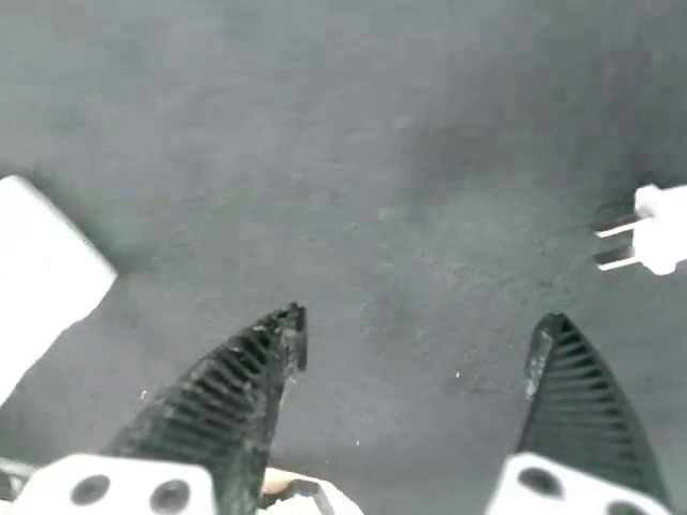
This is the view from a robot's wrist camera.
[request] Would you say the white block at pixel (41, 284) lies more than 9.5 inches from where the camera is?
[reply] No
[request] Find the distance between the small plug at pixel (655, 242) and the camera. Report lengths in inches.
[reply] Looks like 5.3 inches.
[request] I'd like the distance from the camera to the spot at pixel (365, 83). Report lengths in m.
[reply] The spot at pixel (365, 83) sits about 0.119 meters away.
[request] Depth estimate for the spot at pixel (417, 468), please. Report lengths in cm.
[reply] About 24.4 centimeters.
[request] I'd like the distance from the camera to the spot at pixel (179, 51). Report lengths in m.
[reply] 0.118 meters or so.
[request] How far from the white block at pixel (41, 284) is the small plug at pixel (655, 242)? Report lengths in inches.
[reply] Roughly 7.8 inches in a straight line.
